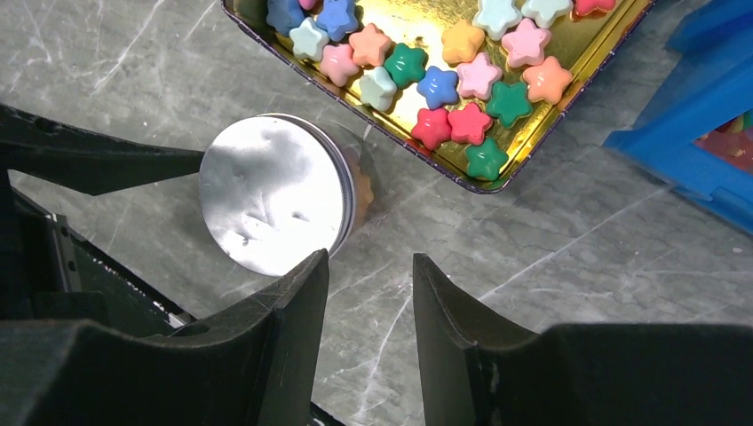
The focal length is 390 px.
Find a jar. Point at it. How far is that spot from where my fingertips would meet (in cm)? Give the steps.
Where the fingertips would meet: pixel (368, 259), depth ≈ 14.9 cm
Jar: pixel (271, 192), depth ≈ 19.0 cm
Forward = object depth - fingertip depth = 19.0 - 14.9 = 4.1 cm
Right of the fingertips ≈ -5.0 cm
Down from the fingertips ≈ -2.8 cm
Total distance = √(forward² + right² + down²) = √(4.1² + (-5.0)² + (-2.8)²) = 7.0 cm
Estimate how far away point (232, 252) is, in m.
0.203
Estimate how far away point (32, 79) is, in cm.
29.7
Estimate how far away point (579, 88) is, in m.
0.167
